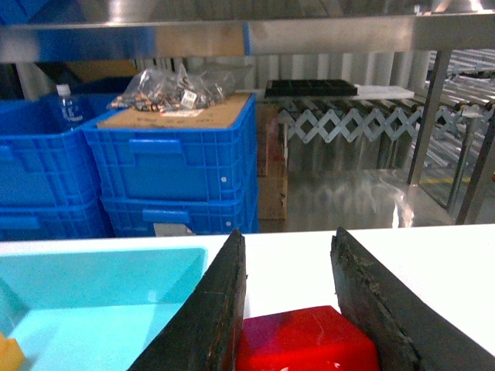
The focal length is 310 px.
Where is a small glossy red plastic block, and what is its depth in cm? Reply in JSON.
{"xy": [305, 340], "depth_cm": 7.2}
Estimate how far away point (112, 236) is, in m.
0.745
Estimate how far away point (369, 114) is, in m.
1.498
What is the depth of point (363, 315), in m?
0.080
